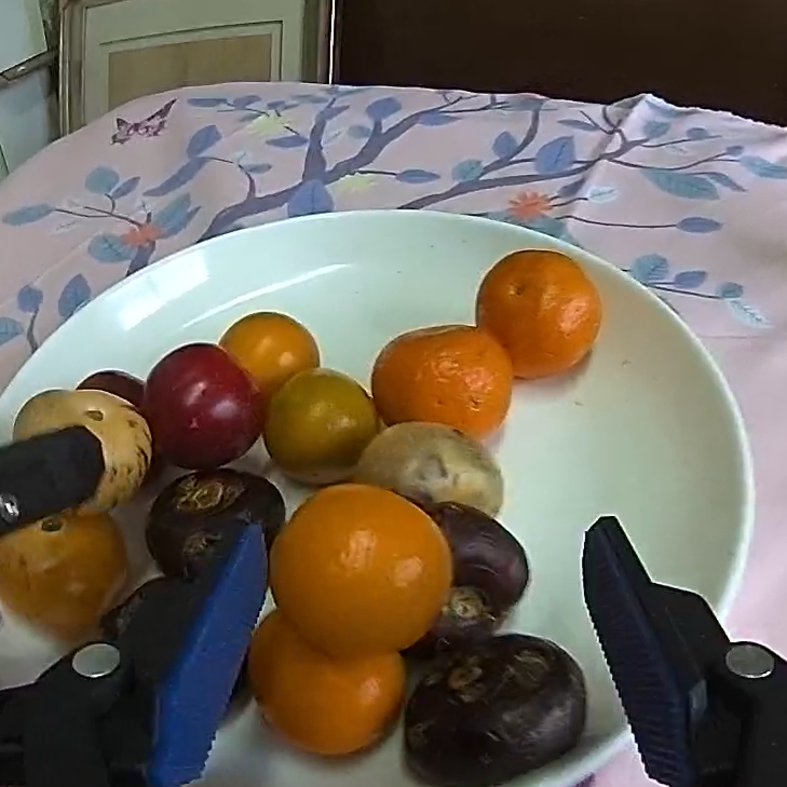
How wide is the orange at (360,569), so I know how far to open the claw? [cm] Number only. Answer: 3.6
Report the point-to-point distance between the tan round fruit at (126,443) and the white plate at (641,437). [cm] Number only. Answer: 16.3
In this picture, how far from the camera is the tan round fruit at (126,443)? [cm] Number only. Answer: 16.8
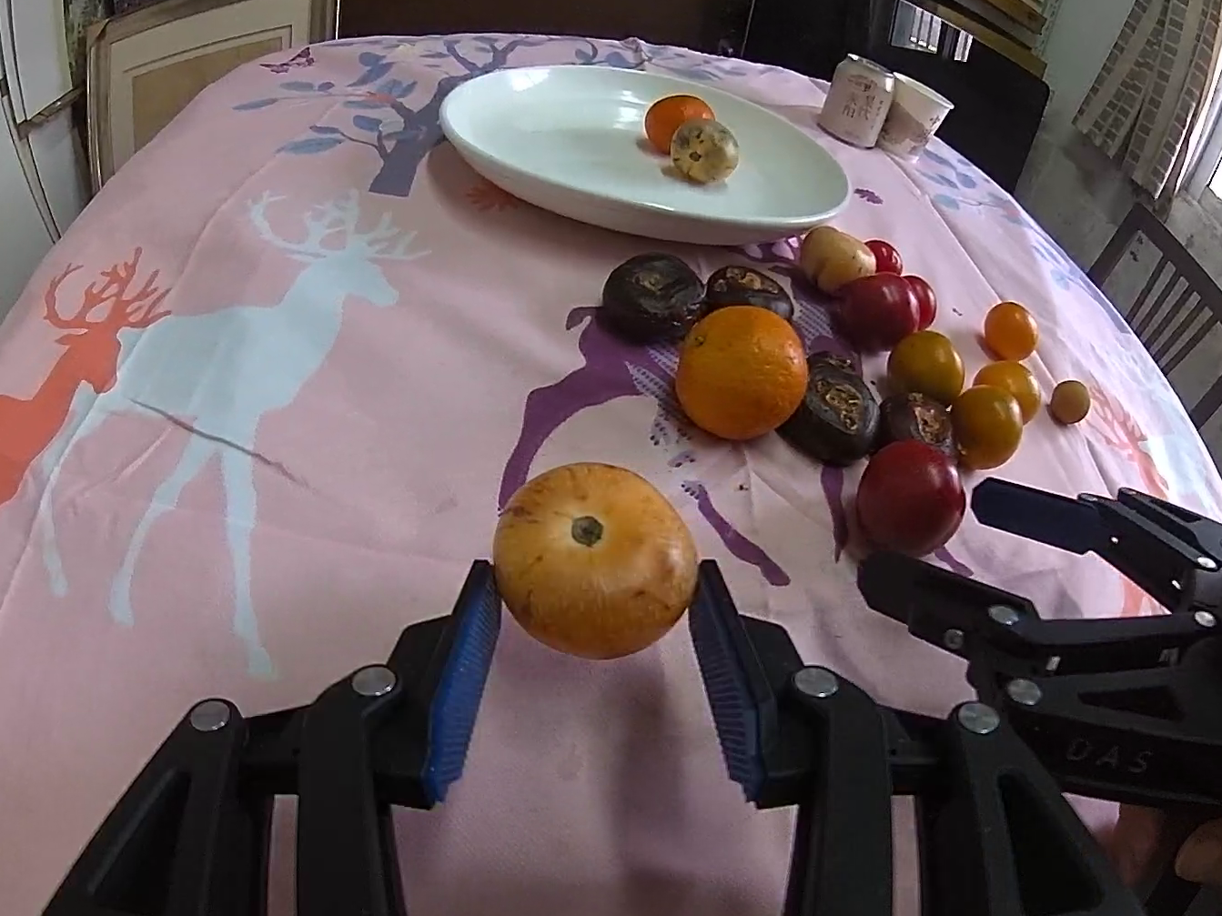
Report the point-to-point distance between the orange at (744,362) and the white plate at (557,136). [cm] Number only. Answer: 24.8
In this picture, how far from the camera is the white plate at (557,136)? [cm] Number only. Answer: 33.1
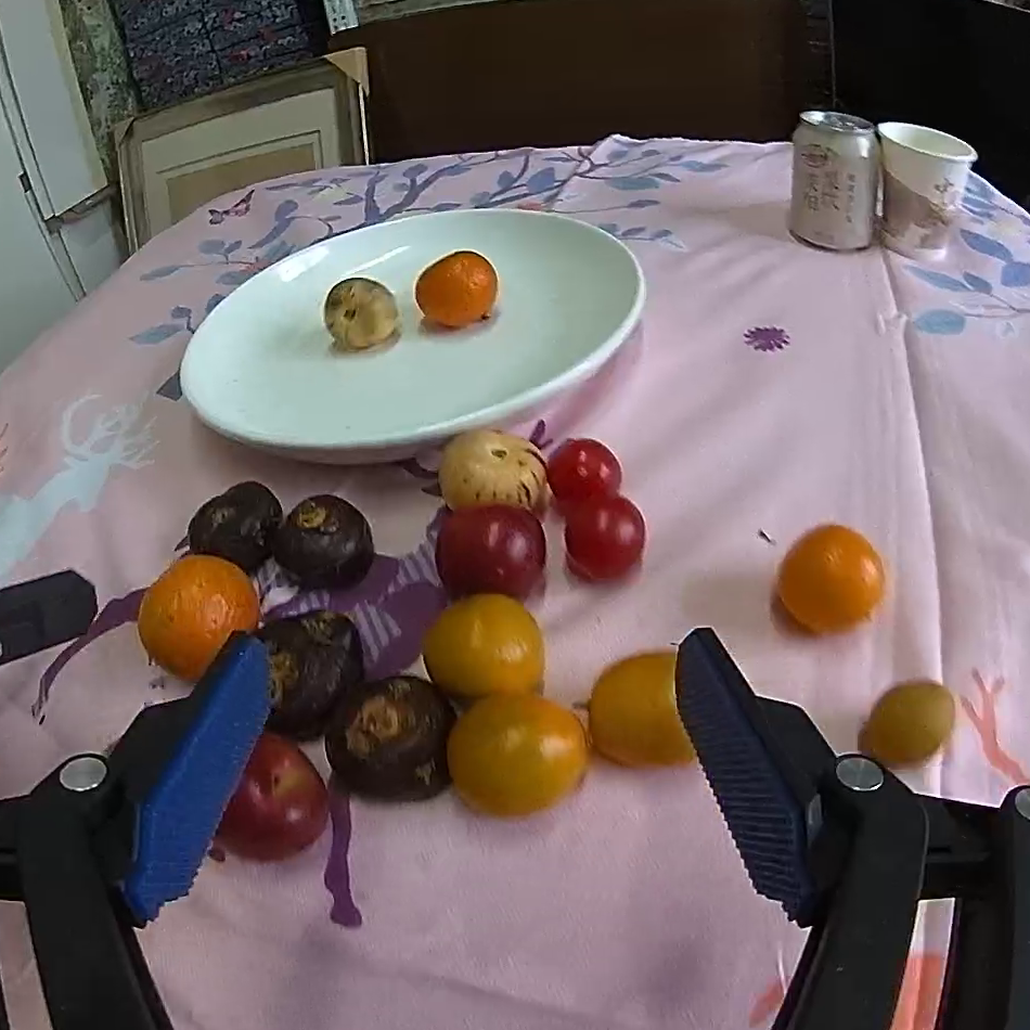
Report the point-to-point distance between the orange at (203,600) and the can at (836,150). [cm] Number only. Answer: 44.0
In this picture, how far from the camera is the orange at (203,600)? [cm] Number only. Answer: 21.0
